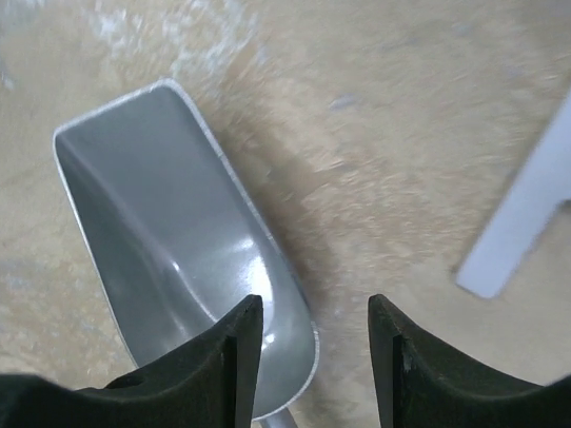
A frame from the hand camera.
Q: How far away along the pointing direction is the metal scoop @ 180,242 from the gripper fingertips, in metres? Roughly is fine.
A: 0.04 metres along the approach axis.
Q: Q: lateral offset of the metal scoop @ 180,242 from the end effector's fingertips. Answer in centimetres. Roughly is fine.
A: Should be 6 centimetres to the left.
